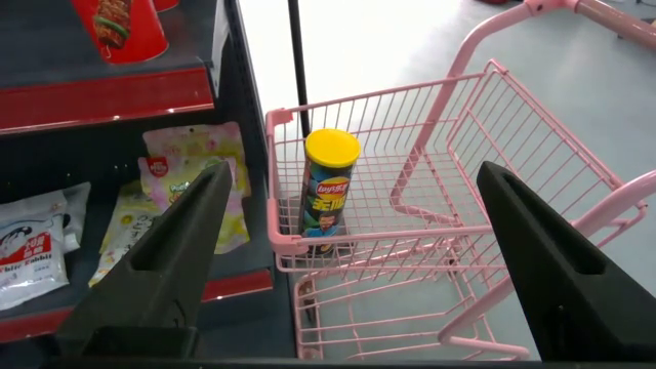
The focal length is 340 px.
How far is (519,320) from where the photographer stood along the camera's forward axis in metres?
1.069

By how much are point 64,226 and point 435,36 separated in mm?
2475

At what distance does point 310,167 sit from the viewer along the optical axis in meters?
0.415

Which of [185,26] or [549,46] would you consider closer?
[185,26]

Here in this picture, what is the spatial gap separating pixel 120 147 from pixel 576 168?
1.765 meters

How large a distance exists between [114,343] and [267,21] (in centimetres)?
270.4

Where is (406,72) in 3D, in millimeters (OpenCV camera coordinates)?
(514, -739, 2142)

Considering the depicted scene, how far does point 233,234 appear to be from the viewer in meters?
0.655

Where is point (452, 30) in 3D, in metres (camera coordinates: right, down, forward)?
(0.941, -1.173, 2.479)

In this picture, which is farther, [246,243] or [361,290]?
[361,290]

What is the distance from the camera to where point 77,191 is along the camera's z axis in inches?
29.35

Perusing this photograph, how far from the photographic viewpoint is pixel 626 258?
1256 millimetres

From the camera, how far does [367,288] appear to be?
3.683 ft

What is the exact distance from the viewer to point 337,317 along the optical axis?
3.458 feet

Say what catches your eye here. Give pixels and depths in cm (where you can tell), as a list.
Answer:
- pink cart (435, 115)
- yellow lid (333, 148): 40.7 cm

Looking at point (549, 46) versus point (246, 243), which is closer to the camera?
point (246, 243)

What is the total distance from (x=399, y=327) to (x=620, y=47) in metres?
2.634

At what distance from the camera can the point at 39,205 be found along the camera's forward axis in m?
0.692
